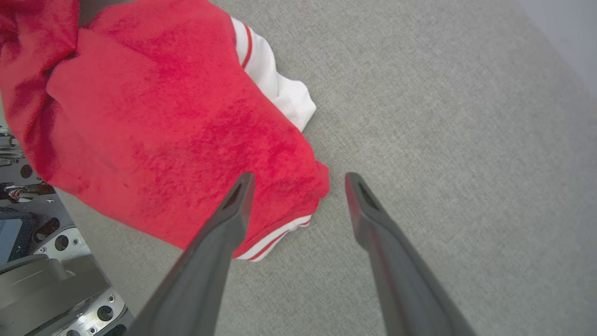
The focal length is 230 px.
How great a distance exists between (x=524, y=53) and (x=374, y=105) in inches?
6.95

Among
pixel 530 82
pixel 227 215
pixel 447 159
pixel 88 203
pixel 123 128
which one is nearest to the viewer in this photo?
pixel 227 215

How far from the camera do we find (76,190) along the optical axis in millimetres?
161

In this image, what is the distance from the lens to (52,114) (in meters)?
0.158

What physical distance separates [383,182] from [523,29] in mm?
233

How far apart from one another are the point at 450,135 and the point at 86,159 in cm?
28.2

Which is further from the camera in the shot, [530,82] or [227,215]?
[530,82]

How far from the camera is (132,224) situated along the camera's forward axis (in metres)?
0.153

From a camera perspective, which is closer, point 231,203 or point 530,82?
point 231,203

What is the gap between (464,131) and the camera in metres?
0.192

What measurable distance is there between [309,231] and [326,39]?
0.529ft

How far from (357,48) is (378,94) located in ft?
0.146

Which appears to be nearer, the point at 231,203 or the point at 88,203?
the point at 231,203

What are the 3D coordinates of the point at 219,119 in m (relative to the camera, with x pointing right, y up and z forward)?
(-0.046, 0.027, 0.136)

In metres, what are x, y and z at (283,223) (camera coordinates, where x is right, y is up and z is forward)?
(-0.009, -0.040, 0.157)

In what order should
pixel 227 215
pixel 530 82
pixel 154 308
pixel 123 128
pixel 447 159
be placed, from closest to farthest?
pixel 154 308
pixel 227 215
pixel 123 128
pixel 447 159
pixel 530 82

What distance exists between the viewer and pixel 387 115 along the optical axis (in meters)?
0.188

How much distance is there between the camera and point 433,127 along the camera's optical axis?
0.623ft

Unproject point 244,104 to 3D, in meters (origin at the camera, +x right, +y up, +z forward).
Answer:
(-0.031, 0.036, 0.136)

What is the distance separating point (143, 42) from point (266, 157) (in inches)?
4.73

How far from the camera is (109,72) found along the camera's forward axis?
146 mm

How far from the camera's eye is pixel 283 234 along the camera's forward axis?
164 mm

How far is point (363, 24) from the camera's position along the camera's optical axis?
0.653ft
